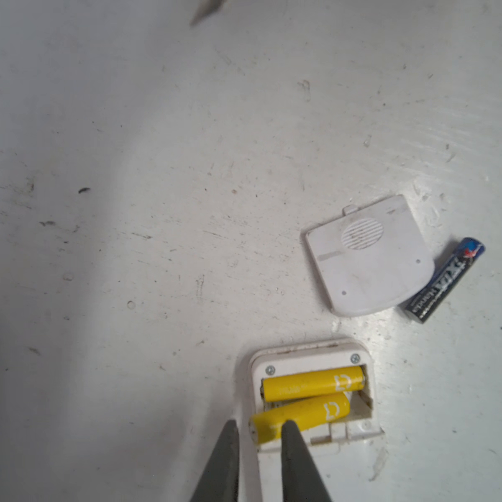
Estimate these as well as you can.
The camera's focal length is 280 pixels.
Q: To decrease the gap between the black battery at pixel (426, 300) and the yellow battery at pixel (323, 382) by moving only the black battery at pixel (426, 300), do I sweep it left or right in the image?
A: left
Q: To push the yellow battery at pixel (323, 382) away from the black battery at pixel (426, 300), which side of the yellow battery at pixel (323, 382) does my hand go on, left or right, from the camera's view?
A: right
